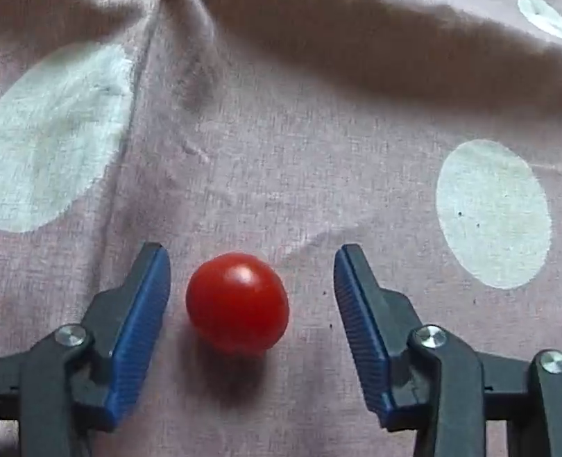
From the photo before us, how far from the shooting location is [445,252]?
158mm

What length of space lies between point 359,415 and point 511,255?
93 mm

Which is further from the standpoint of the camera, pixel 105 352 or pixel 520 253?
pixel 520 253

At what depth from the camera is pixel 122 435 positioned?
4.29 inches

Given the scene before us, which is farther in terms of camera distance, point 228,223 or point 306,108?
point 306,108

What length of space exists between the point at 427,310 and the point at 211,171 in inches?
3.63

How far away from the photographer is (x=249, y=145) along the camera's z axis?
0.498ft

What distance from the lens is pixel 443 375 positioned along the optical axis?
0.075 m

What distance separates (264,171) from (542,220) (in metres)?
0.132

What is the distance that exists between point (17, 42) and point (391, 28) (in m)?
0.153

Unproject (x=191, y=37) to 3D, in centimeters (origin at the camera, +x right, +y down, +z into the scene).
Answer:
(-3.2, -6.6, 13.7)

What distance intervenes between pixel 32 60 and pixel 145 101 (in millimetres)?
53

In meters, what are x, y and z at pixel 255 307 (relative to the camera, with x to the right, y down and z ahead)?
(-0.006, 0.021, 0.110)

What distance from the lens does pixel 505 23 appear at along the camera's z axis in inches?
6.77

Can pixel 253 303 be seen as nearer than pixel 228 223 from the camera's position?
Yes

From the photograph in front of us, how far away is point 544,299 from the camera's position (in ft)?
0.523

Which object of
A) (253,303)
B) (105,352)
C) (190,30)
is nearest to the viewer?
(105,352)

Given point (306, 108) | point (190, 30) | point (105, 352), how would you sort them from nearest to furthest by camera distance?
1. point (105, 352)
2. point (190, 30)
3. point (306, 108)

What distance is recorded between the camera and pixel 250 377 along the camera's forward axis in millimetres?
127

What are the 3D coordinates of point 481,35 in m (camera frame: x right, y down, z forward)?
(0.096, -0.086, 0.169)

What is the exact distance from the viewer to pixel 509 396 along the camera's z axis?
75 millimetres

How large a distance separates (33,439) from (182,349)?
0.228ft

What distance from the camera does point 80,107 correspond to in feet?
0.368
